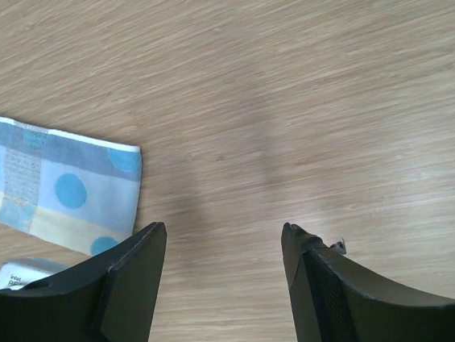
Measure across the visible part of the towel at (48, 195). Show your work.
Physical size ≈ 13.6 cm
Edges: (39, 237), (62, 132)
Size in pixels = √((62 - 39)² + (237 - 132)²) = 107 px
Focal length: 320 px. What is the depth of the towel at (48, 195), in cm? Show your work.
Depth = focal length × physical size / size in pixels = 320 × 13.6 / 107 = 40.7 cm
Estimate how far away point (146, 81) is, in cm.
34.2
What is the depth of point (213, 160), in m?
0.331
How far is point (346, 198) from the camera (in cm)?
29.5
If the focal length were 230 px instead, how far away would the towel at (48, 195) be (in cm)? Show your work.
Depth = focal length × physical size / size in pixels = 230 × 13.6 / 107 = 29.2 cm
